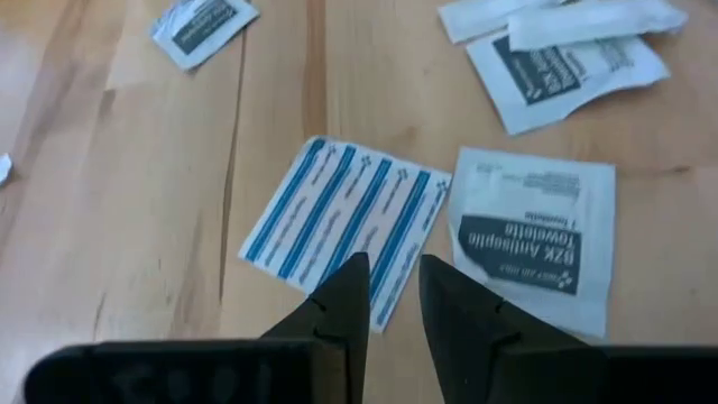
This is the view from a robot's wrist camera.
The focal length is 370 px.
Query: In a horizontally flipped copy of this photo, which side would the white antiseptic packet located at [533, 229] be on compared with the blue-striped strip located at [341, 219], right or left?
Result: Left.
Query: Hand placement for shoving the white antiseptic packet located at [533, 229] away from the gripper: right or left side of it, from the camera's view?
Result: Left.
